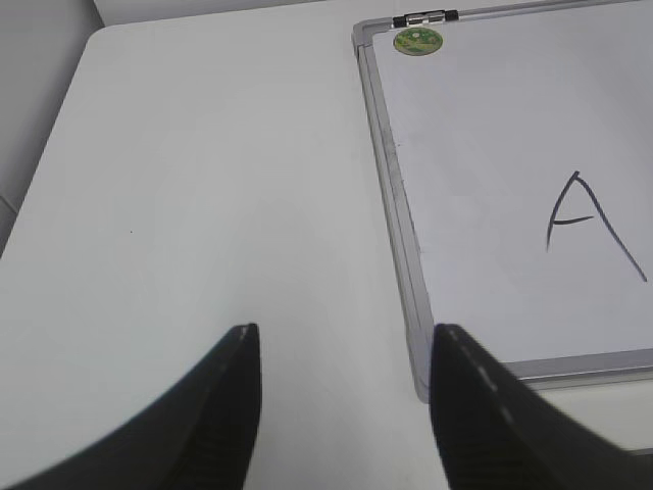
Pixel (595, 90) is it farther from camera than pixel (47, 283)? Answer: yes
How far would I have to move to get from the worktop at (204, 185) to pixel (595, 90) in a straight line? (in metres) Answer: 0.394 metres
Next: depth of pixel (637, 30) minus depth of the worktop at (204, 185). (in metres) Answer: 0.082 metres
